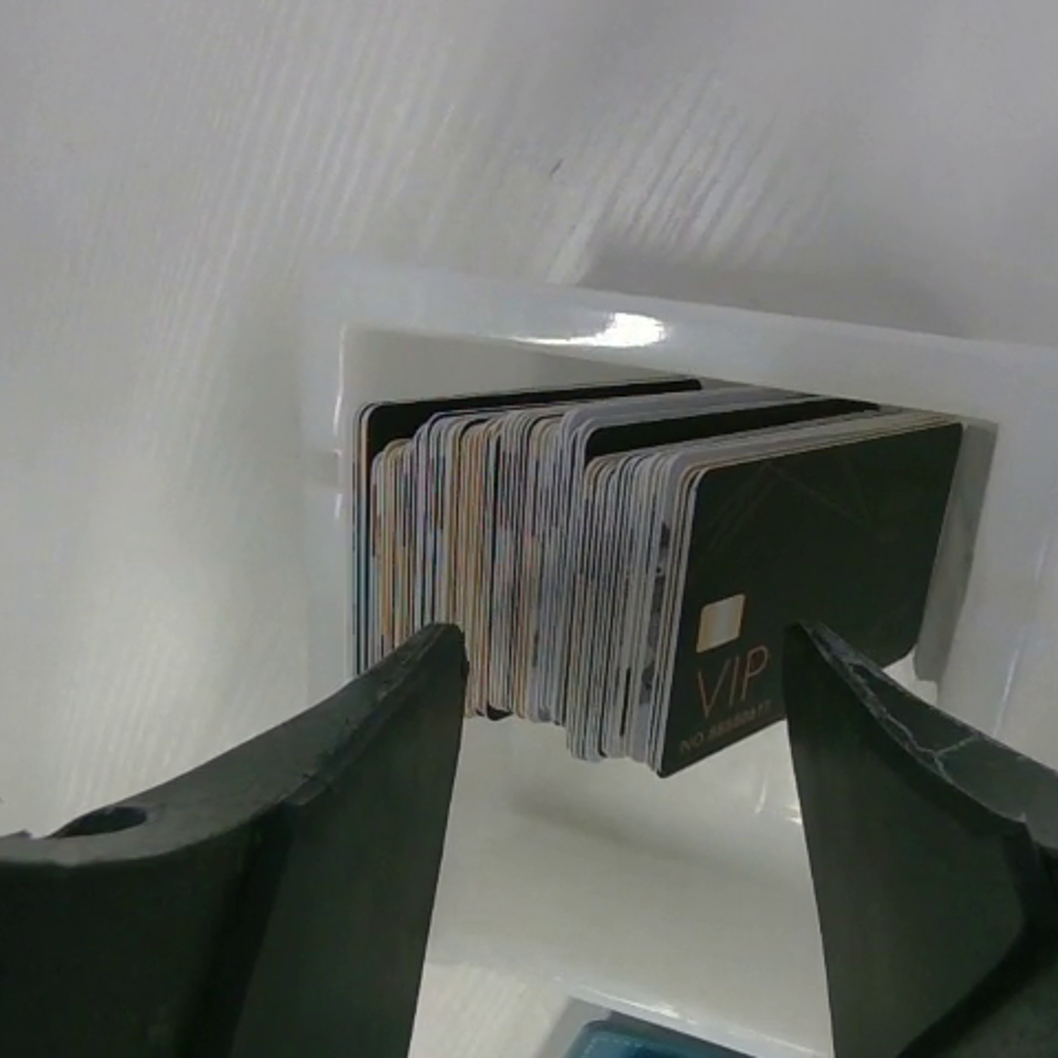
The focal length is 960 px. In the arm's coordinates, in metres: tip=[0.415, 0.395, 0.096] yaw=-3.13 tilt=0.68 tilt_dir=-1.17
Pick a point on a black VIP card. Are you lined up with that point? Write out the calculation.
Black VIP card: at (812, 538)
Going straight down, the gripper lands at: (627, 631)
Error right in the image ~ 0.026 m
Error up in the image ~ 0.011 m
Image right, in the arm's axes = (cos(yaw), sin(yaw)) = (cos(-3.13), sin(-3.13)) = (-1.000, -0.012)
Image up, in the arm's axes = (-sin(yaw), cos(yaw)) = (0.012, -1.000)
Move = error right * image right + error up * image up = 0.026 * (-1.000, -0.012) + 0.011 * (0.012, -1.000) = (-0.026, -0.011) m
Target = tip + move = (0.415, 0.395) + (-0.026, -0.011) = (0.389, 0.384) m
Length of the move = sqrt((-0.026)**2 + (-0.011)**2) = 0.028 m
Lined up (within 0.02 m)? 0.028 >= 0.02, so no
